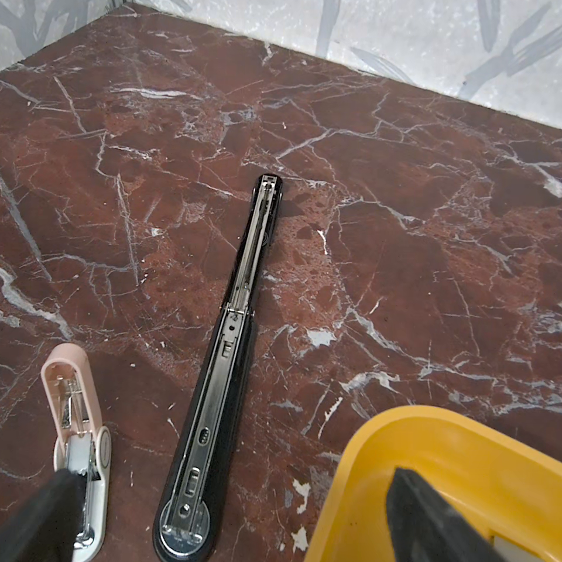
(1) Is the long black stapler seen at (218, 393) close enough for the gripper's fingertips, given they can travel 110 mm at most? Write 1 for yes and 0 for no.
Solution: 0
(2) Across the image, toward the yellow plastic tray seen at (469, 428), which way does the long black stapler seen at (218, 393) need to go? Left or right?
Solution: right
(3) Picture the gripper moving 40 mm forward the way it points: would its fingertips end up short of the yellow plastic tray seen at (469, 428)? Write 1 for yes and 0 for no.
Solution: 1
